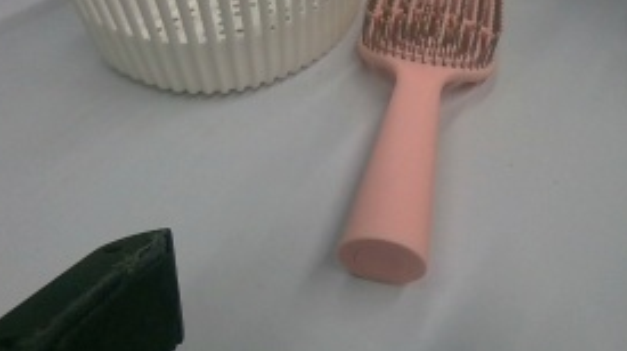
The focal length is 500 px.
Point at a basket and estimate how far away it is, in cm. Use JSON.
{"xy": [204, 1], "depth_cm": 19.2}
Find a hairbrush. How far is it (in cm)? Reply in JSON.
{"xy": [406, 158], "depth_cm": 18.8}
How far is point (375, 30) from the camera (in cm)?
25.6
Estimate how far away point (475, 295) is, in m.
0.184
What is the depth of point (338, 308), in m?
0.177
